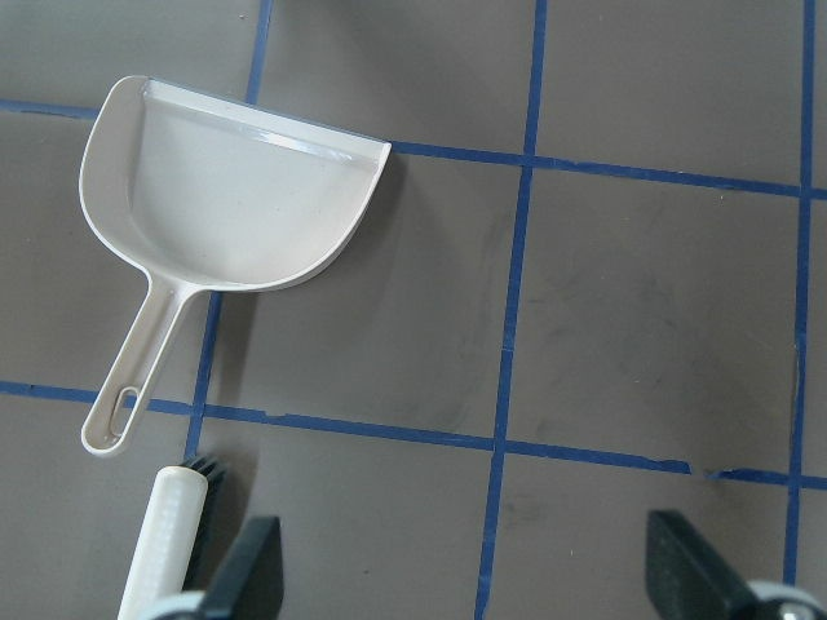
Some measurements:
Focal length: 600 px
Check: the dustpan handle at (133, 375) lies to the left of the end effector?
yes
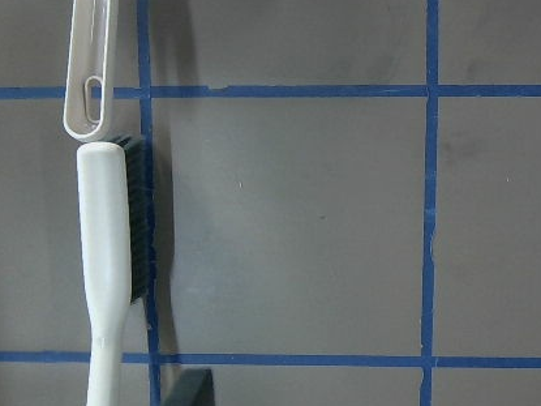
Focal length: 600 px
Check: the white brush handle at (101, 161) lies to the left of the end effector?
yes
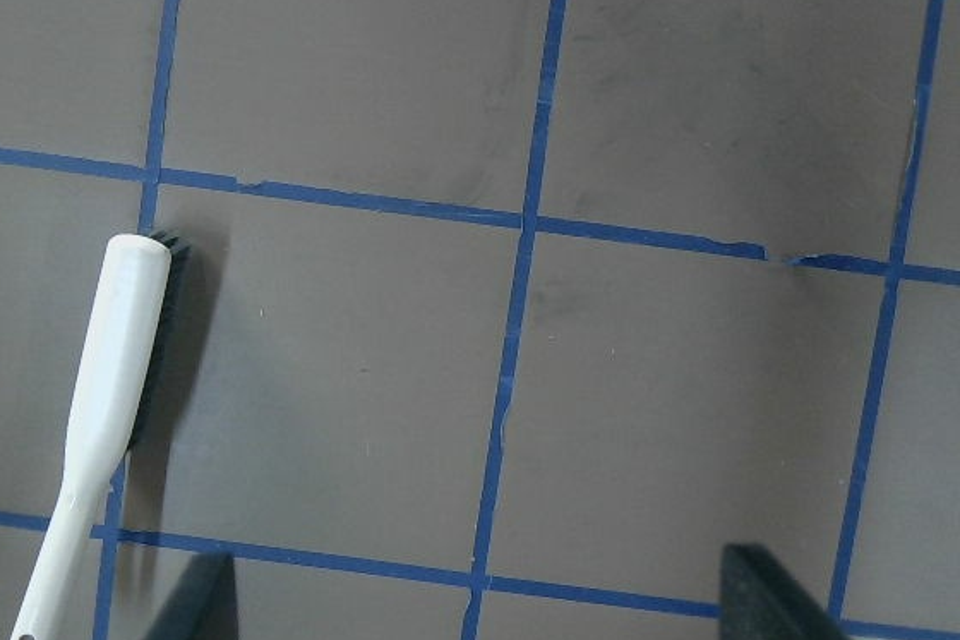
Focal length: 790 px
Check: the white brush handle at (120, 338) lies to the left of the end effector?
yes
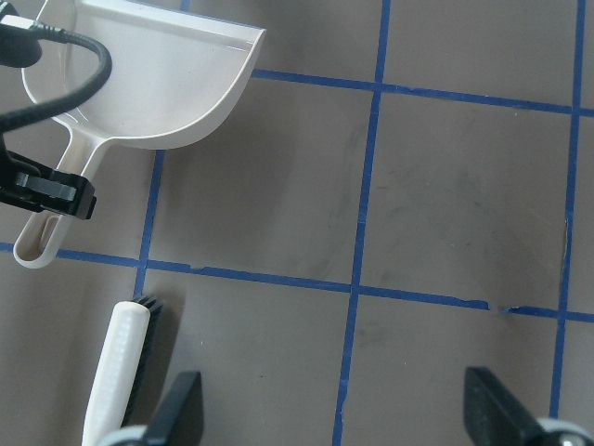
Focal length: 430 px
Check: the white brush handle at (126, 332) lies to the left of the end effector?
yes
